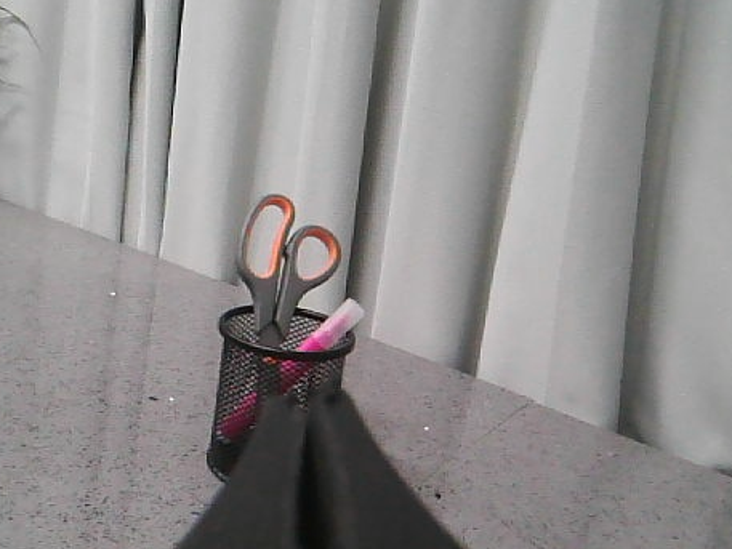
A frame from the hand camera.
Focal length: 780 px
Operator: How far does the point at (71, 349) lie from the point of view of this shot?
(A) 1.962 metres
(B) 1.123 metres
(C) 0.643 metres
(D) 0.368 metres
Robot: (C) 0.643 metres
Operator: Let me check the distance from the point at (71, 349) to the point at (574, 437).
(A) 0.609 metres
(B) 0.417 metres
Robot: (B) 0.417 metres
Operator: depth from camera for the point at (622, 548)
(A) 1.311 metres
(B) 0.511 metres
(C) 0.819 metres
Robot: (B) 0.511 metres
Operator: What's the distance to the point at (574, 437) from the camera position?
(A) 1.312 metres
(B) 0.652 metres
Robot: (B) 0.652 metres
Operator: Estimate the camera's range to the point at (263, 511).
(A) 0.081 metres
(B) 0.176 metres
Robot: (A) 0.081 metres
Operator: How far is it from the point at (454, 213) over to the point at (622, 548)?
(A) 0.333 metres
(B) 0.154 metres
Robot: (A) 0.333 metres
Operator: How far from the camera would you say the point at (598, 207) is?
(A) 0.372 metres
(B) 0.207 metres
(C) 0.669 metres
(D) 0.115 metres
Robot: (C) 0.669 metres
Operator: Estimate, in the real 3D scene, the distance from the point at (346, 205) to the point at (263, 511).
(A) 0.339 metres
(B) 0.733 metres
(C) 0.157 metres
Robot: (B) 0.733 metres
